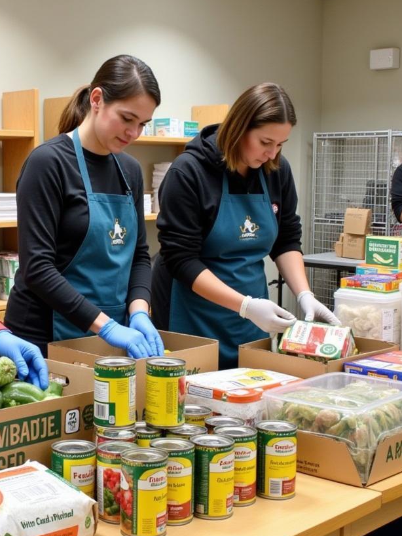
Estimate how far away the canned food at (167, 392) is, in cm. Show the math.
Edge pixels: (166, 357), (164, 429)
Physical size ≈ 13.5 cm
Size in the image = √((166 - 164)² + (429 - 357)²) = 72 px
Focal length ≈ 810 px
Distance from the camera = focal length · physical size / size in the image = 810 · 13.5 / 72 = 151.9 cm
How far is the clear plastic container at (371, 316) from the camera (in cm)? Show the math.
Edge pixels: (333, 312), (400, 312)
Physical size ≈ 19.9 cm
Size in the image = 400 - 333 = 67 px
Distance from the camera = focal length · physical size / size in the image = 810 · 19.9 / 67 = 240.6 cm
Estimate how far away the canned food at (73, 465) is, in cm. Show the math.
Edge pixels: (89, 441), (89, 497)
Physical size ≈ 9.9 cm
Size in the image = 497 - 441 = 56 px
Distance from the camera = focal length · physical size / size in the image = 810 · 9.9 / 56 = 143.2 cm
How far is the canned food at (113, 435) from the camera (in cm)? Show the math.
Edge pixels: (95, 436), (135, 434)
Physical size ≈ 7.3 cm
Size in the image = √((135 - 95)² + (436 - 434)²) = 40 px
Distance from the camera = focal length · physical size / size in the image = 810 · 7.3 / 40 = 147.8 cm
